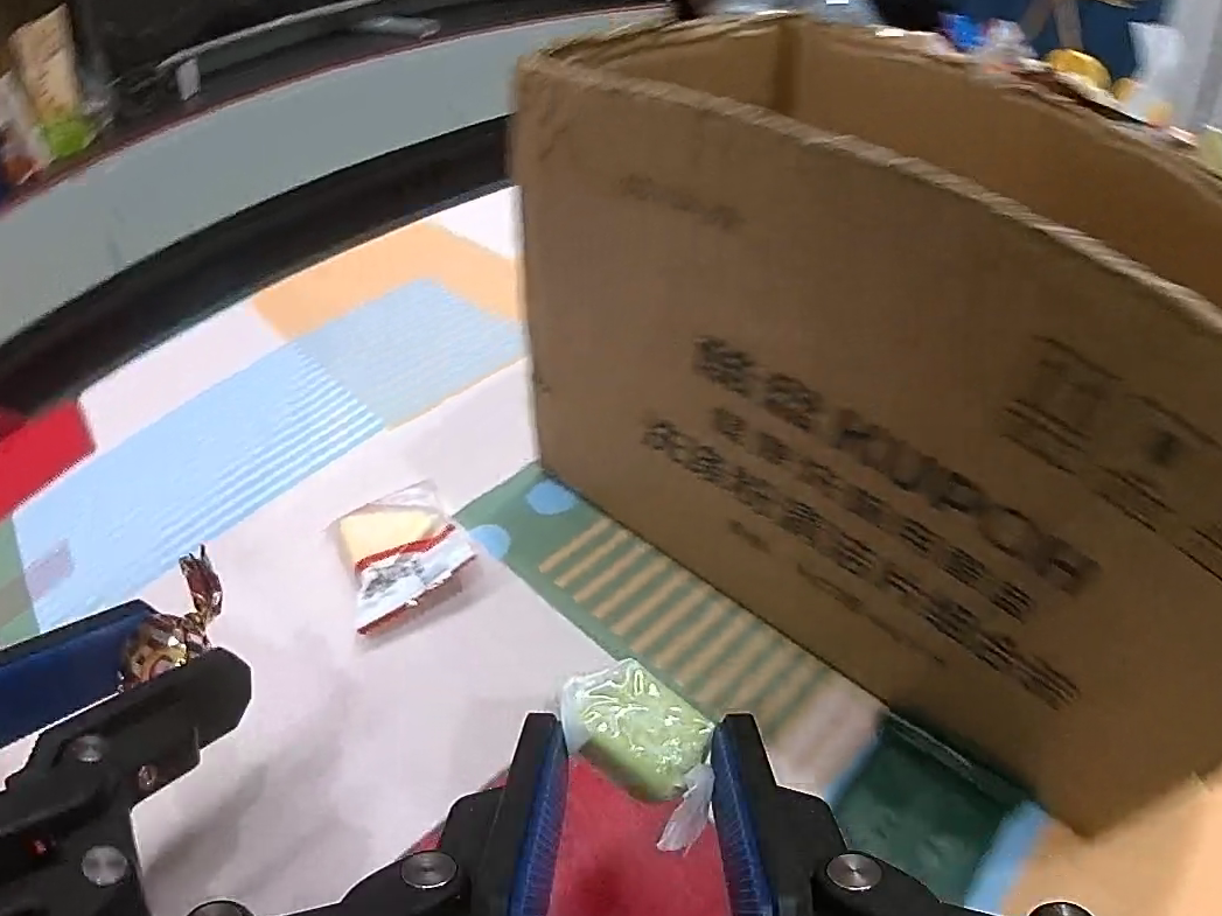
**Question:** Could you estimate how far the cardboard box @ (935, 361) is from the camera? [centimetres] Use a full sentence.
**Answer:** Seen from the camera, the cardboard box @ (935, 361) lies at a depth of 12.5 cm.

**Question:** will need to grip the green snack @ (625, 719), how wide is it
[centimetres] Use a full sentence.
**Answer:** The width across the green snack @ (625, 719) works out to 1.8 cm.

